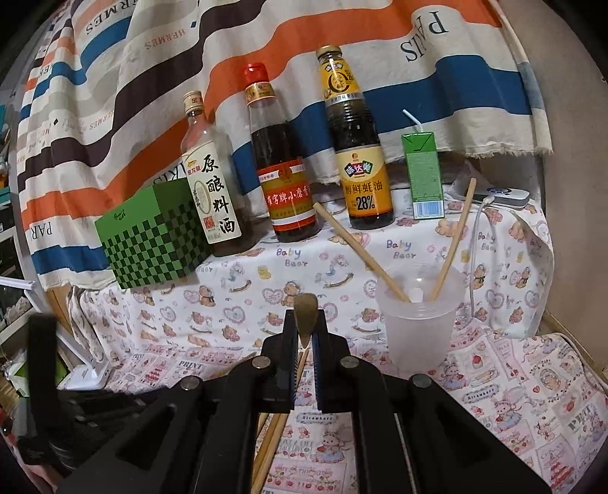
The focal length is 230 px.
(1) From this vantage point, how far off is pixel x=423, y=231? Round it.
Solution: It's 25 centimetres away.
(2) Is pixel x=379, y=333 more distant from the camera than 53 centimetres?
Solution: No.
(3) Estimate how far from the lens pixel x=354, y=222 is. Round it.
Solution: Somewhere near 29 centimetres.
(4) What's the distance from my viewpoint to pixel x=403, y=290? Round it.
Solution: Its depth is about 27 centimetres.
(5) Please tell me the depth of pixel x=479, y=262 as seen from the camera. Round it.
Solution: About 25 centimetres.
(6) Along the viewing direction, how far away is pixel x=298, y=145? Round it.
Solution: Its depth is about 29 centimetres.
(7) Tell me the distance from the viewpoint to pixel x=298, y=168. Round it.
Solution: About 28 centimetres from the camera.
(8) How far is pixel x=354, y=222 away from pixel x=298, y=168? Round it.
Solution: Close to 10 centimetres.
